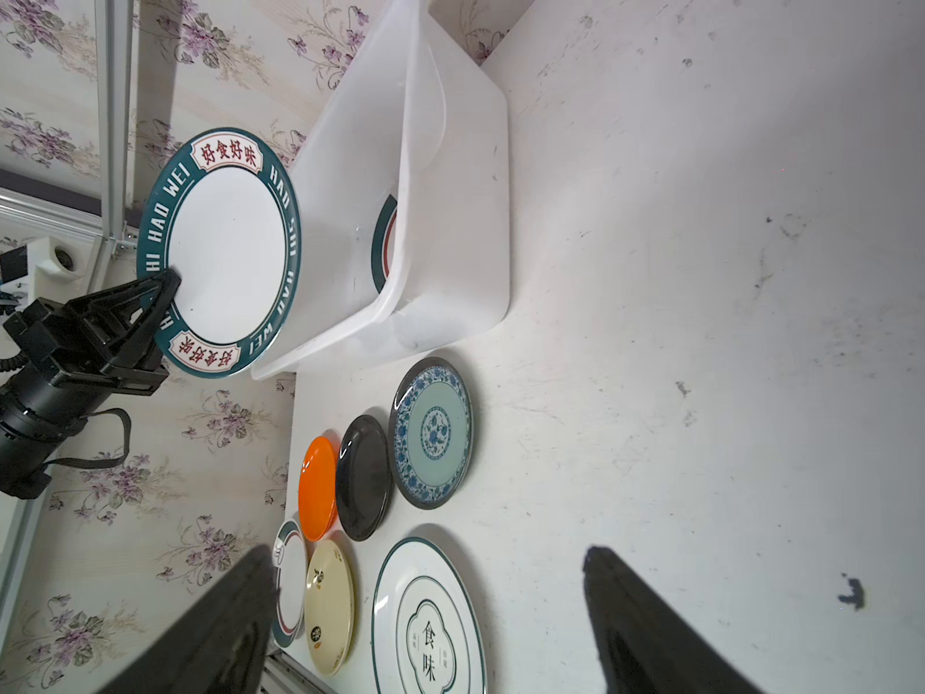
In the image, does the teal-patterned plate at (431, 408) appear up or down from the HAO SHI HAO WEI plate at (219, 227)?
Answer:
down
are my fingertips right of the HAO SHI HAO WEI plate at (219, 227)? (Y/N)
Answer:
Y
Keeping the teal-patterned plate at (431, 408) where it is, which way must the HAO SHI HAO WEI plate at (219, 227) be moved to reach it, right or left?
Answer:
right
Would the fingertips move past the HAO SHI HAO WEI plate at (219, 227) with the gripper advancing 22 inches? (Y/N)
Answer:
Y
